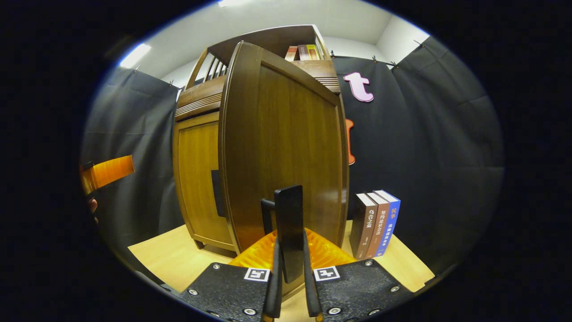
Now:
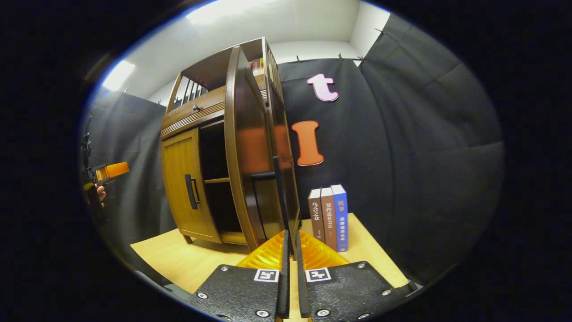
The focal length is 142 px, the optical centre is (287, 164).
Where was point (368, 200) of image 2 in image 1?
hidden
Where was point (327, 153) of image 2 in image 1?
[358, 154]
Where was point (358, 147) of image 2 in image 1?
[389, 152]
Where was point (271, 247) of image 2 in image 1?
on the gripper
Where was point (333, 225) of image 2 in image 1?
[380, 232]
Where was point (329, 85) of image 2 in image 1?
[365, 85]
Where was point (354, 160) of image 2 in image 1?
[383, 164]
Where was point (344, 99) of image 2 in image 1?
[378, 101]
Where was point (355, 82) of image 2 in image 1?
[388, 86]
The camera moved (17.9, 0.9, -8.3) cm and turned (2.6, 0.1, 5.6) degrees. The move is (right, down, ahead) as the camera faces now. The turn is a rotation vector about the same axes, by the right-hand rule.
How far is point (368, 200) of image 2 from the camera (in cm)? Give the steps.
In image 1: hidden, so can't triangulate
Depth ≈ 81.3 cm
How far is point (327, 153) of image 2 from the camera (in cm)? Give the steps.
In image 1: (358, 154)
Lens distortion: too large to triangulate
Depth ≈ 86.4 cm
